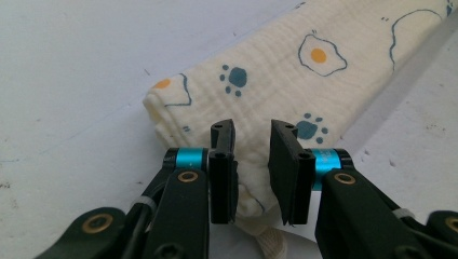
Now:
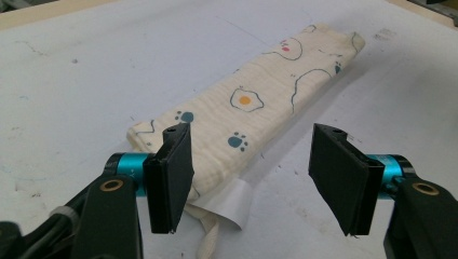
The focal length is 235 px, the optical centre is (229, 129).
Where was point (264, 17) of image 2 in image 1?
out of view
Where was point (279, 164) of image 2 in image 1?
[365, 149]
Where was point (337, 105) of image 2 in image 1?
[439, 65]
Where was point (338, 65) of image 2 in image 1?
[450, 5]
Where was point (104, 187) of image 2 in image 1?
on the gripper
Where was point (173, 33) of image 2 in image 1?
out of view
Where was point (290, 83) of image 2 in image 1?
[383, 30]
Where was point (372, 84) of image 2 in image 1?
out of view
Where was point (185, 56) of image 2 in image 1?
out of view
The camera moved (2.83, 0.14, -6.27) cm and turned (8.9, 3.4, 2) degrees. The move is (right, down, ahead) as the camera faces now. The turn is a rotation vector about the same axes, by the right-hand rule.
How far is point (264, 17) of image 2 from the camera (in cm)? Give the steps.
In image 1: out of view, so can't triangulate
Depth ≈ 34.9 cm
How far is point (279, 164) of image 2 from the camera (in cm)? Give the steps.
In image 1: (365, 149)
Lens distortion: small
With the camera's turn undone = (365, 149) rotated by (-8.9, -3.4, -2) degrees = (351, 181)
Parallax in x = 351 - 279 = 72 px
Pixels from centre = 351 - 229 = 122 px
Depth = (focal length * move right - pixels from centre * move ahead) / parallax = (235 * 2.83 - 122 * (-6.27)) / 72 = (665.05 - (-764.94)) / 72 = 1429.99 / 72 = 19.9 cm
